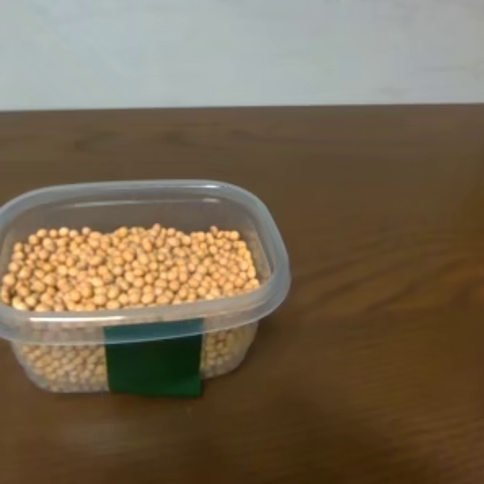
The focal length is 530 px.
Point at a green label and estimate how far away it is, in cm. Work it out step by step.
Position in the image: (154, 367)
Opposite edges: (106, 358), (199, 358)
Size in pixels = 199 - 106 = 93 px
Actual size ≈ 4.5 cm
Depth = focal length × actual size / size in pixels = 530 × 4.5 / 93 = 25.6 cm
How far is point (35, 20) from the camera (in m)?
0.54
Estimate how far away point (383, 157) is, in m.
0.54
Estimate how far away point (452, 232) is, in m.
0.43
